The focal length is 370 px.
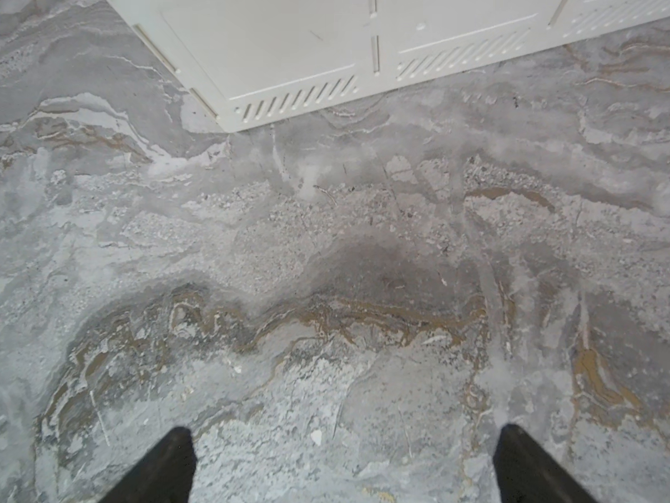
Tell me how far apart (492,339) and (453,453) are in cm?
4.8

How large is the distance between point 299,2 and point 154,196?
125 millimetres

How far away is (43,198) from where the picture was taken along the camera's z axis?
21.4 cm

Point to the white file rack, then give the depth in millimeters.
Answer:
(298, 40), 145 millimeters

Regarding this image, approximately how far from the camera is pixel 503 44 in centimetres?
16.5

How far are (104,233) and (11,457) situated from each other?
111mm

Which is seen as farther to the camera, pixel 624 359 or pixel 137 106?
pixel 137 106

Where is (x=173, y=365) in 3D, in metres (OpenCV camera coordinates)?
(-0.079, 0.051, 0.187)

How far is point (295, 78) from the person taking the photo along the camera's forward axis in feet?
0.546

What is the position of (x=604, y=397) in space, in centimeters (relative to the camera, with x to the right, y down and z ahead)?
(11.4, 5.7, 15.5)

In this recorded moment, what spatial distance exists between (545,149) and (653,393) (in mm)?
108

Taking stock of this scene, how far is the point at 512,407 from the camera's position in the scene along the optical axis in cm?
16.0

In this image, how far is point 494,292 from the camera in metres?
0.169

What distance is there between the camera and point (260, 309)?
0.185 metres

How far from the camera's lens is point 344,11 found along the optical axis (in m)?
0.134

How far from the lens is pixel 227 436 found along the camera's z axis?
17.8 centimetres

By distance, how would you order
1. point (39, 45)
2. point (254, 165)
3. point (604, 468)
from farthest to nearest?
point (39, 45) → point (254, 165) → point (604, 468)

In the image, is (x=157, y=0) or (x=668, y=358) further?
(x=668, y=358)
